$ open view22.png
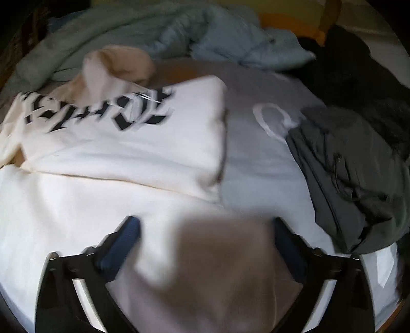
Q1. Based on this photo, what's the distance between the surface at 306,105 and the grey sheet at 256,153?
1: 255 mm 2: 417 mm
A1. 1: 255 mm

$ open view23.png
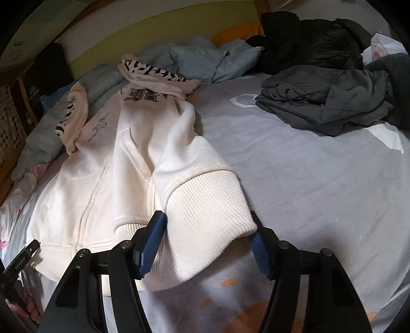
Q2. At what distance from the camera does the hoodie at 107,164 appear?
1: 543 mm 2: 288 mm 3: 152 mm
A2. 2: 288 mm

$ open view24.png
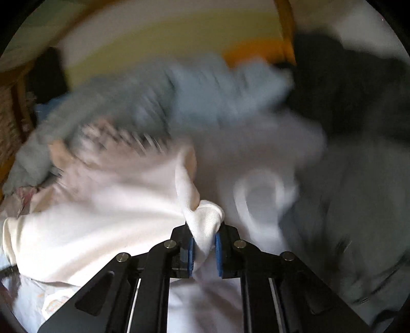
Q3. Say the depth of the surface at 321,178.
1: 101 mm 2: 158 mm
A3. 2: 158 mm

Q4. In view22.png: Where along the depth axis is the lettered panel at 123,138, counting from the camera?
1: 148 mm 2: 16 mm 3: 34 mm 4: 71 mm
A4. 1: 148 mm

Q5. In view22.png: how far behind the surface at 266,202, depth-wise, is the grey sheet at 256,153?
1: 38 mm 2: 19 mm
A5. 1: 38 mm

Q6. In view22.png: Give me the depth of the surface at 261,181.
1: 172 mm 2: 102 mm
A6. 1: 172 mm

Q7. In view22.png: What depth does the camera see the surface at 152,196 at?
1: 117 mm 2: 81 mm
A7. 1: 117 mm

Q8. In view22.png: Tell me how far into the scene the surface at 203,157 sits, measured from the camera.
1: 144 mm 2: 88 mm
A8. 1: 144 mm

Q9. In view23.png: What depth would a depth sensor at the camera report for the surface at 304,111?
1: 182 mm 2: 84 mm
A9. 1: 182 mm

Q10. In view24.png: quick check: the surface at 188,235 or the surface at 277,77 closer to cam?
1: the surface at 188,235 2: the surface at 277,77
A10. 1: the surface at 188,235

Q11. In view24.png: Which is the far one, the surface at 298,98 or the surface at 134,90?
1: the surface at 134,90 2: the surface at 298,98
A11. 1: the surface at 134,90

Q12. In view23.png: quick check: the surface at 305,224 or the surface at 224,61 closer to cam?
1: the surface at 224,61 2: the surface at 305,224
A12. 2: the surface at 305,224

